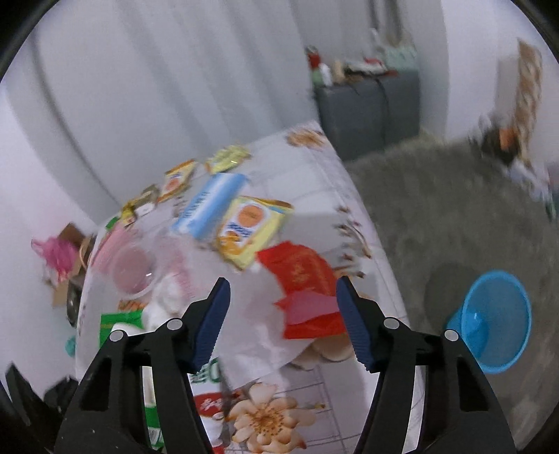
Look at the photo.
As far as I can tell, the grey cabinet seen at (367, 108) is 32.5 in from the camera.
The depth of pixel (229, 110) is 32.8 in.
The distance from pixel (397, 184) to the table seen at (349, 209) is 29.5 in.
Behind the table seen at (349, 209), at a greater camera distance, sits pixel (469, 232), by 13.8 in.
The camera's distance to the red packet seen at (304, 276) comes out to 7.4 in.
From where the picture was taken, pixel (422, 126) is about 39.4 in away.
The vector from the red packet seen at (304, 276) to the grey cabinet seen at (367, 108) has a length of 37.5 in.
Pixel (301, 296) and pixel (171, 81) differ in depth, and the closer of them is pixel (301, 296).
